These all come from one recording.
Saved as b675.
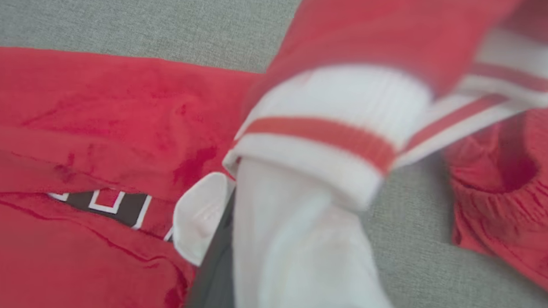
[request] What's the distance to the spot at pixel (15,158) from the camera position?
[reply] 13.7 centimeters
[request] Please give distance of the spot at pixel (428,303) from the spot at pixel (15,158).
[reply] 23.6 centimeters
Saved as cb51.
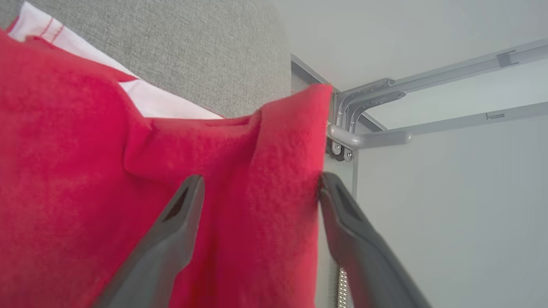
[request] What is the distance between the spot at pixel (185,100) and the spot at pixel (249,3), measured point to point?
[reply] 13.8 centimeters
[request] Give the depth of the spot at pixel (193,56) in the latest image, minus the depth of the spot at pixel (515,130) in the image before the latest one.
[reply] 4.8 centimeters
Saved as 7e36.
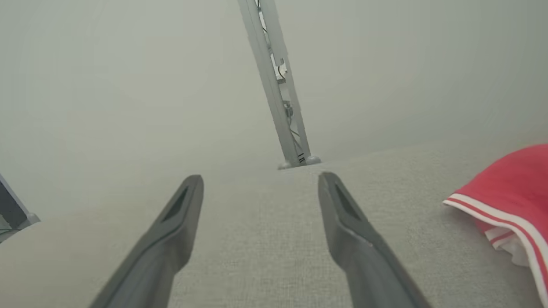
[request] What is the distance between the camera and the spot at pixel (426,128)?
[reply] 67.7 centimeters
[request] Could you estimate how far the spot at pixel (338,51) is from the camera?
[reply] 63.5 centimeters
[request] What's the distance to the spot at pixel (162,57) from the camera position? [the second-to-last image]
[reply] 18.4 centimeters
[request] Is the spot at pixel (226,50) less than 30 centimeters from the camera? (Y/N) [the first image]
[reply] Y
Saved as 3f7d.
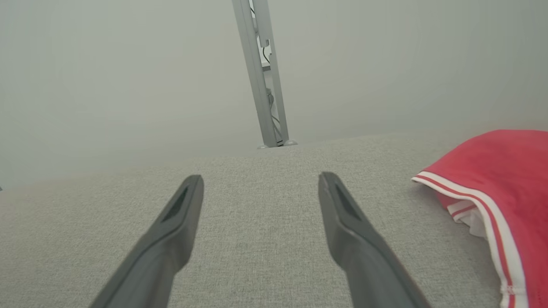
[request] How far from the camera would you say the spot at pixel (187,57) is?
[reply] 67.8 centimeters
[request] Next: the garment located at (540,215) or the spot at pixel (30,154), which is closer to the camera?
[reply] the garment located at (540,215)
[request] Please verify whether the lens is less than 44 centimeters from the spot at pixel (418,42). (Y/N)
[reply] N
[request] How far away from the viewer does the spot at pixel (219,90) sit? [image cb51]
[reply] 21.4 centimeters
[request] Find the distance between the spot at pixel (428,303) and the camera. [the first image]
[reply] 16.2 centimeters
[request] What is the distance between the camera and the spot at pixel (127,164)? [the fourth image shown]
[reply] 81.4 centimeters
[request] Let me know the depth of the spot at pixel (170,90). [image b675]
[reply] 16.2 centimeters
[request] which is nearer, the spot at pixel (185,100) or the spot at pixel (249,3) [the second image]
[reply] the spot at pixel (185,100)
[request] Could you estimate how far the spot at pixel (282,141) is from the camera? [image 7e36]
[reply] 73.7 centimeters
